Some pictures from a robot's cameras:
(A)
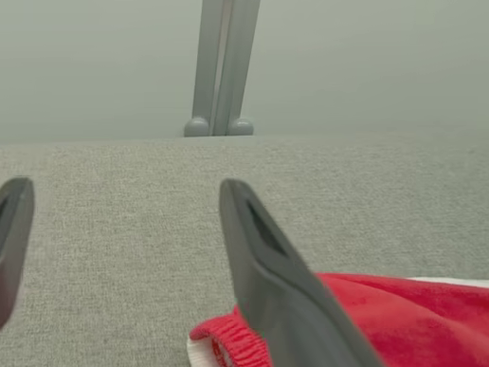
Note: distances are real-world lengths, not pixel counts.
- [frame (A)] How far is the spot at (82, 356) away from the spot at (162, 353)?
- 1.5 in
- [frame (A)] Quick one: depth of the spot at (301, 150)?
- 17.1 in
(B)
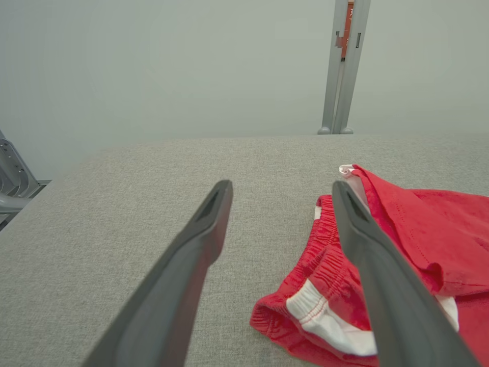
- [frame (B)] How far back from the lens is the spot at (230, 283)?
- 9.0 in
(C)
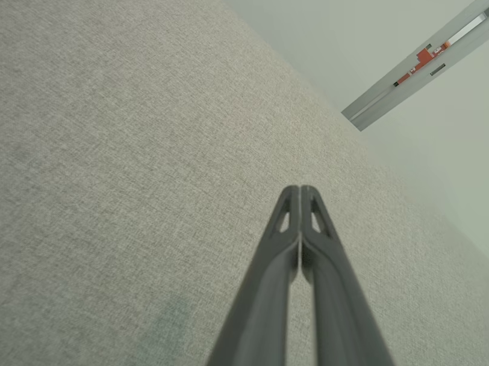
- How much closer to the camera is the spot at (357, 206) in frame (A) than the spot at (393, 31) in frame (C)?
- 8.8 in
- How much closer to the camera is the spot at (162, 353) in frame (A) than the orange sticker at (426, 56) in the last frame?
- 14.3 in
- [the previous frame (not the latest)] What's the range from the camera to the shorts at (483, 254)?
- 7.2 in
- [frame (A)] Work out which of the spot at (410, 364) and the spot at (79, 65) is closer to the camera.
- the spot at (410, 364)
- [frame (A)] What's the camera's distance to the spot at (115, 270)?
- 10.3 in
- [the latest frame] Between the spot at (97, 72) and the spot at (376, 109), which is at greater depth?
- the spot at (376, 109)
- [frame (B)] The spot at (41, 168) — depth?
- 34.9 in
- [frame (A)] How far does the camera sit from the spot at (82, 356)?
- 8.4 in
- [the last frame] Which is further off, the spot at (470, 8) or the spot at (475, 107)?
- the spot at (475, 107)
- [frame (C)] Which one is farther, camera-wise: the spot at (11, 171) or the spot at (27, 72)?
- the spot at (27, 72)
